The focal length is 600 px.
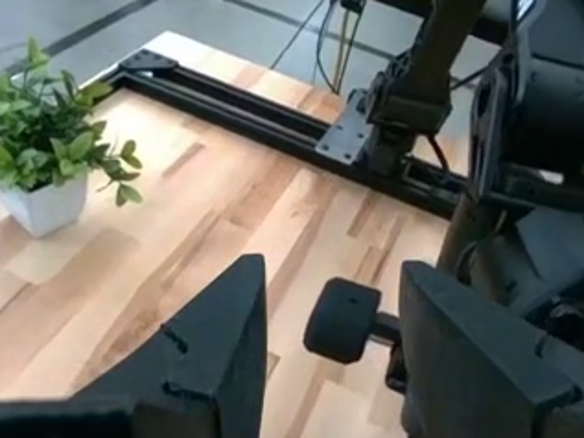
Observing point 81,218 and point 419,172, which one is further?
point 419,172

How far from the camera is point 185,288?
1.894 feet

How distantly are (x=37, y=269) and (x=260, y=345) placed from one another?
20.60 inches

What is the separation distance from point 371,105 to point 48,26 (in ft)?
7.371

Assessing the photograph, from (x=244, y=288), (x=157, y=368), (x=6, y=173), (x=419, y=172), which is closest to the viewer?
(x=157, y=368)

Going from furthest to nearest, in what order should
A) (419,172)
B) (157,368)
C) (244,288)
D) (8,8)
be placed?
(8,8) > (419,172) > (244,288) > (157,368)

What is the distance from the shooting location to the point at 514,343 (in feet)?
0.245

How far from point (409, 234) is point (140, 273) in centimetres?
30.6

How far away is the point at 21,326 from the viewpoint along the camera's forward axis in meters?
0.514

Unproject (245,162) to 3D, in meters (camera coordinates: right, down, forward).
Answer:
(-0.057, -0.070, 0.734)

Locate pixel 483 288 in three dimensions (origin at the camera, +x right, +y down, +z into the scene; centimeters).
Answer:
(9.3, 3.3, 29.3)

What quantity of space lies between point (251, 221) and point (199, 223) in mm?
57

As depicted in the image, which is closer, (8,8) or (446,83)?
(446,83)

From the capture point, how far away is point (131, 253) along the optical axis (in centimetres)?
59.7

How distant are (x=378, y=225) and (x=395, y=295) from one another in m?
0.102

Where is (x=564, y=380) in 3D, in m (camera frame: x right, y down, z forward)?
(0.030, 0.017, 0.066)

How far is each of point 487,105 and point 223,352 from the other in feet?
0.891

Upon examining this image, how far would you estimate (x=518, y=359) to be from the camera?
70 mm

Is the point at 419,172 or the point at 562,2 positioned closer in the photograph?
the point at 562,2

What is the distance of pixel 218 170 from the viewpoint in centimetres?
71.3

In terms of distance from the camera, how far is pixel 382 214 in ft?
2.336

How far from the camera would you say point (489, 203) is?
29.0cm

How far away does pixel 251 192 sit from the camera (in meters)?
0.696
